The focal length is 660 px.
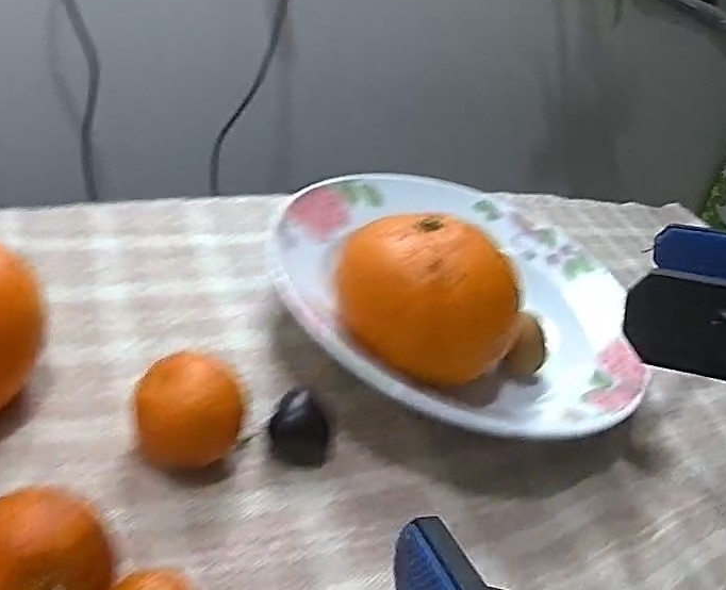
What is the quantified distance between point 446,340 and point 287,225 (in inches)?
3.69

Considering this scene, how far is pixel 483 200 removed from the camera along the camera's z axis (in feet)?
1.17

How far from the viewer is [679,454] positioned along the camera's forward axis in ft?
0.92

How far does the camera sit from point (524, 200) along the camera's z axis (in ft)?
1.51

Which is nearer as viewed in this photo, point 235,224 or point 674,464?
point 674,464

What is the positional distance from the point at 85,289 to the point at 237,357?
74 mm

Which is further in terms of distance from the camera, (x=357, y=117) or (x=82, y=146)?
(x=357, y=117)

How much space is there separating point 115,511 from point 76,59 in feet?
1.24

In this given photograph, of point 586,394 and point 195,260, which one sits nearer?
point 586,394

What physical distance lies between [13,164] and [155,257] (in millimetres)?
257

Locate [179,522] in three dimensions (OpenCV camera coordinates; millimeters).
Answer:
(-55, 70, 187)

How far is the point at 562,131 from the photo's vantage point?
0.70 meters

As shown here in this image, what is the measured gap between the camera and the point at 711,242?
0.20 m

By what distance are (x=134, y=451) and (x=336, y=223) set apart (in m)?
0.15

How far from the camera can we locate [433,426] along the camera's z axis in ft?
0.82

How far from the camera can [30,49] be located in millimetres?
415

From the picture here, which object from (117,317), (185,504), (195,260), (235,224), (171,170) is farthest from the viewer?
(171,170)

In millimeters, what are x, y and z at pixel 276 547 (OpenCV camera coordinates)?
(-24, 78, 190)

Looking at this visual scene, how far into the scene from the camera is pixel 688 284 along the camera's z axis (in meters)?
0.12

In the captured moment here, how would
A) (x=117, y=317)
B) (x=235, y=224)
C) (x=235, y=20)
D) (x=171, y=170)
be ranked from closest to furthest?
(x=117, y=317), (x=235, y=224), (x=235, y=20), (x=171, y=170)

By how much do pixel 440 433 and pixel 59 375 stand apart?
0.480 feet

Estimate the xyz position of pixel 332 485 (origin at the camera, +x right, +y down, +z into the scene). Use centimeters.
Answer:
(-0.9, 6.4, 21.6)

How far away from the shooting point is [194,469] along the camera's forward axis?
0.672 feet
